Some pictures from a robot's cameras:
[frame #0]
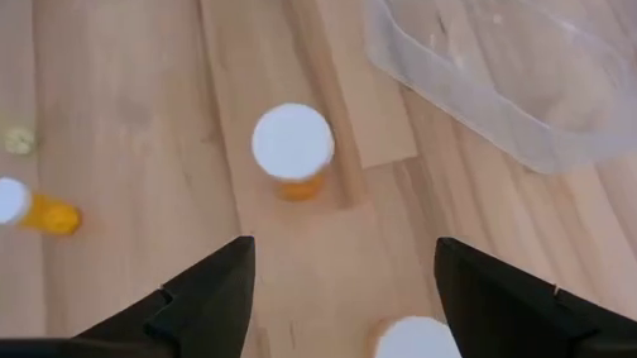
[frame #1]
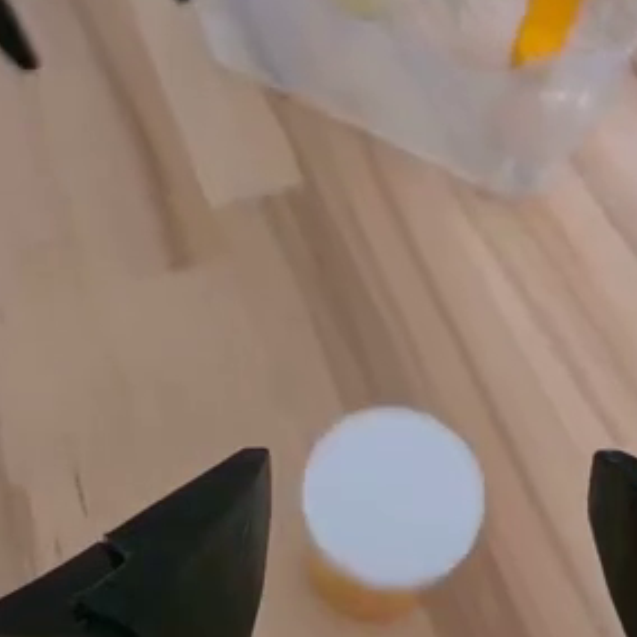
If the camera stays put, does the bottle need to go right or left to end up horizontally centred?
Left.

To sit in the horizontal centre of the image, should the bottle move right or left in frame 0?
Right.

